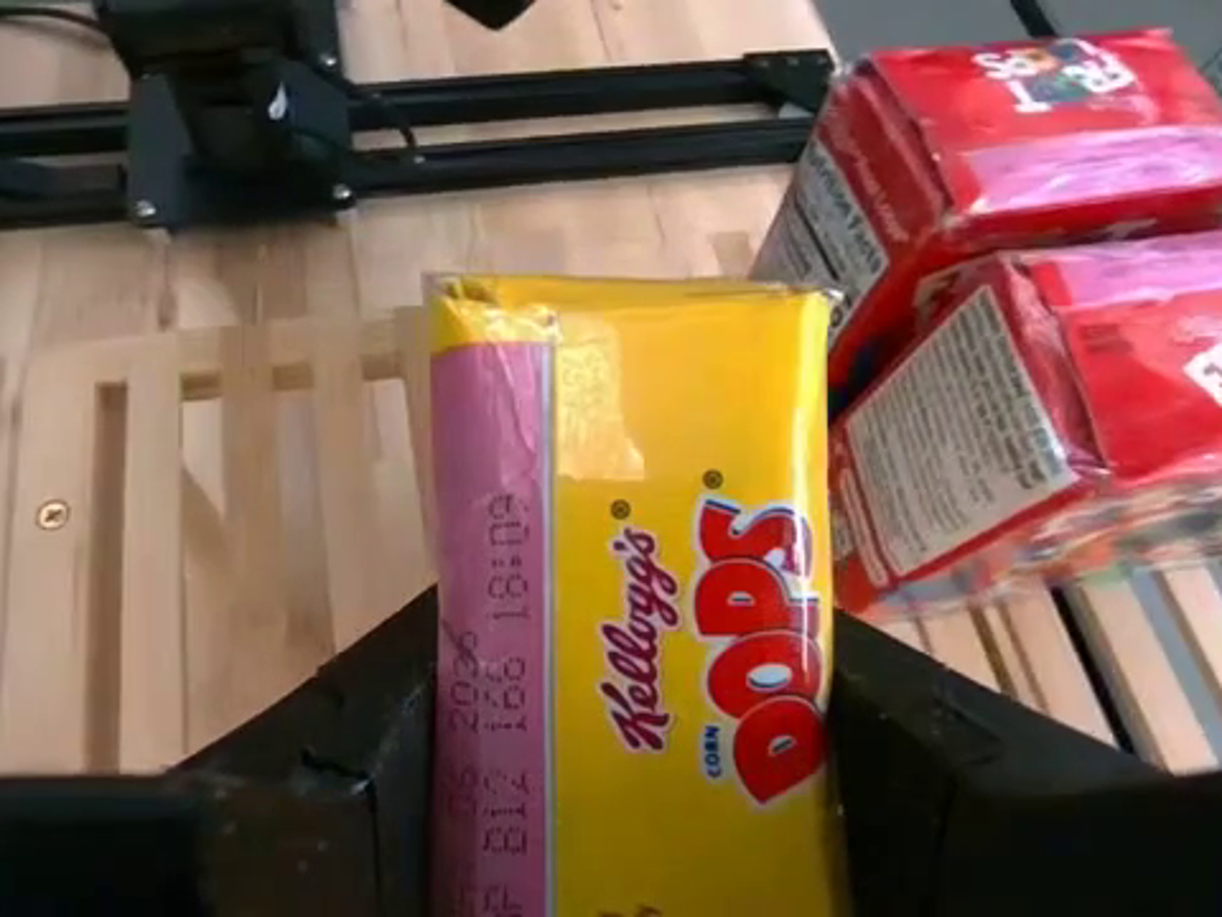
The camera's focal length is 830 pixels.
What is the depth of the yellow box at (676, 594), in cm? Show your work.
Actual size ≈ 3.5 cm
Edges: (442, 598), (832, 593)
Size in the image = √((832 - 442)² + (598 - 593)²) = 390 px
Depth = focal length × actual size / size in the image = 830 × 3.5 / 390 = 7.4 cm
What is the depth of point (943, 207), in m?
0.140
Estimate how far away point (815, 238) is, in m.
0.175
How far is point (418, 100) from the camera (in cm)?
50.5
